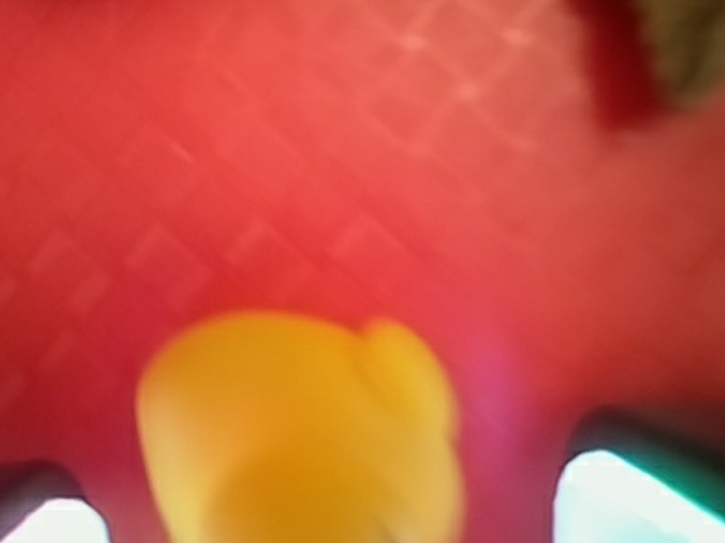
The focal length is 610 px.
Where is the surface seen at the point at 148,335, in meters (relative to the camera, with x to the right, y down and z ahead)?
(-0.027, 0.008, 0.076)

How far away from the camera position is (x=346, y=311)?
7.5 cm

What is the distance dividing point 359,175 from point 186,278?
0.025 m

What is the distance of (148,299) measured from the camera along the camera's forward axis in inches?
2.95

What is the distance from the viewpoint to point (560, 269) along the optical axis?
74 mm

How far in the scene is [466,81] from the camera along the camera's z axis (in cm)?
7.2

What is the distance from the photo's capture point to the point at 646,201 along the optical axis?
7.3 centimetres

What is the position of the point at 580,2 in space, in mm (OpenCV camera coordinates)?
(26, -32, 70)

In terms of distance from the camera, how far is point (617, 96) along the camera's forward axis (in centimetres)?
7.2

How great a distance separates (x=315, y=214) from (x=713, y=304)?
0.164ft

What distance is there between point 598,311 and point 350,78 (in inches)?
1.63

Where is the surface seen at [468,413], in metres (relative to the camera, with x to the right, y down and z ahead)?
(0.013, 0.018, 0.076)

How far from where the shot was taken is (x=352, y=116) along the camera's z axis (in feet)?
0.237

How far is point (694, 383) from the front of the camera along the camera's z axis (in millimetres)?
76

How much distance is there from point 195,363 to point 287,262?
0.055 ft

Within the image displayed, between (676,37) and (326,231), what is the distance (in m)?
0.046

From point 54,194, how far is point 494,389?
0.060 metres

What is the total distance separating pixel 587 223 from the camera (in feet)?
0.241
